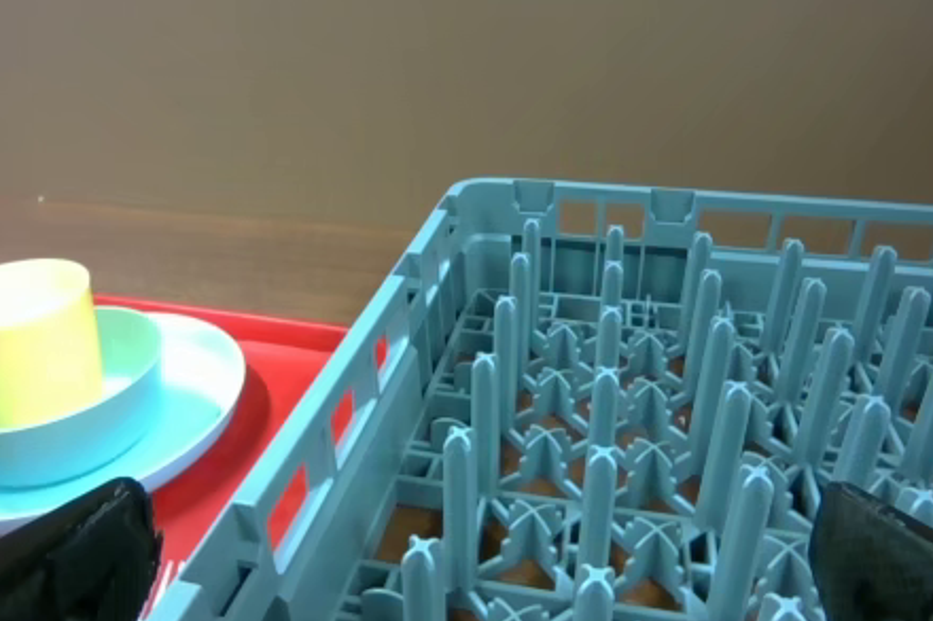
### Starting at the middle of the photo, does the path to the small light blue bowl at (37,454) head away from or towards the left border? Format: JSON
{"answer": "towards"}

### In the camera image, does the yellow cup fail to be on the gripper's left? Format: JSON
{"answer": "no"}

